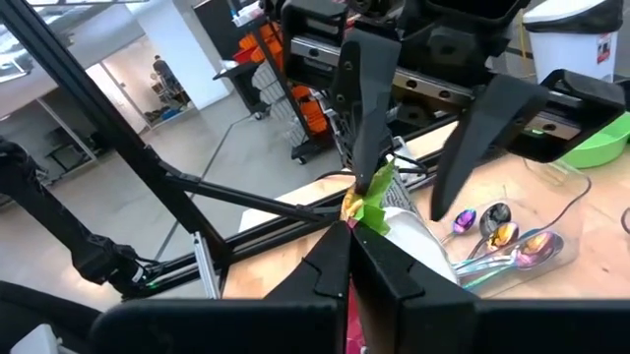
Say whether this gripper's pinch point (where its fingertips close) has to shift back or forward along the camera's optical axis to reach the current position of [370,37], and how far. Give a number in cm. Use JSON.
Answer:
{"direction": "forward", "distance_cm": 5.1}

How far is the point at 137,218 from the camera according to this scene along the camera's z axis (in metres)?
3.47

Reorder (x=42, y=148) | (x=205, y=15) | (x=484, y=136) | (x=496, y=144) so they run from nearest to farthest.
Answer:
1. (x=484, y=136)
2. (x=496, y=144)
3. (x=205, y=15)
4. (x=42, y=148)

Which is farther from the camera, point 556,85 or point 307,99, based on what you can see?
point 307,99

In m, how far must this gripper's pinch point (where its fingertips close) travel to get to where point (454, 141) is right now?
0.10

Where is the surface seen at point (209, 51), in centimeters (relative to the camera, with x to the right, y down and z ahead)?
(-172.5, -205.8, 508.4)

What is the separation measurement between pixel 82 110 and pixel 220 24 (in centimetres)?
395.8

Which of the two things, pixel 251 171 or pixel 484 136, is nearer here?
pixel 484 136

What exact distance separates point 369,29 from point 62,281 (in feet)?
12.06

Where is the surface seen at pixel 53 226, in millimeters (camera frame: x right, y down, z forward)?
(-506, 90, 606)

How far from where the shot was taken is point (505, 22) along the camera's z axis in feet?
0.54

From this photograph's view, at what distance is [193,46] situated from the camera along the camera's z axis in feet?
16.49

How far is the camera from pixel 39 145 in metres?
4.83

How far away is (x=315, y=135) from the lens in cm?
277.2

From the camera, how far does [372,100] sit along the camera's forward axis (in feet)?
0.52

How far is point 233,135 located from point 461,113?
4522 millimetres

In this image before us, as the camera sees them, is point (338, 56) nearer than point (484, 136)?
No

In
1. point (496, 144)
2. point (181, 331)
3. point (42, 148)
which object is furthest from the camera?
point (42, 148)

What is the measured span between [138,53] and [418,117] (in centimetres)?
579.2

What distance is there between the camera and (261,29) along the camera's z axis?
242.1 centimetres

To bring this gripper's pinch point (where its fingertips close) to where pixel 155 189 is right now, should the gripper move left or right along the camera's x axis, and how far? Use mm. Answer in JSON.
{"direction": "left", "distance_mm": 300}

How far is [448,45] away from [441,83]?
0.068 ft

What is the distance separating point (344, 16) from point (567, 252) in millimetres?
396

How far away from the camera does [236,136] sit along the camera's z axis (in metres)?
4.38

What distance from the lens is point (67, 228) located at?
2.018 feet

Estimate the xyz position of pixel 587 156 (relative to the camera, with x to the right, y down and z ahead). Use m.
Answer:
(0.390, -0.033, 0.454)

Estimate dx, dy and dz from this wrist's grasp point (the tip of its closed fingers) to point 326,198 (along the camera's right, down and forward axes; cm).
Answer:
(1.0, 2.1, 57.1)
